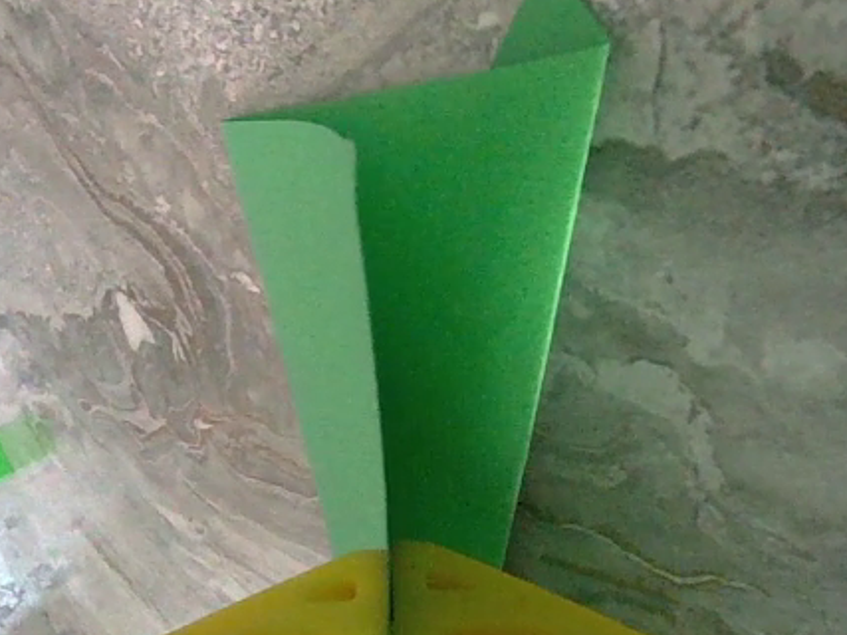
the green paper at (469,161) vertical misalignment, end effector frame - up 2 inches
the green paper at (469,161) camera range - 4 inches
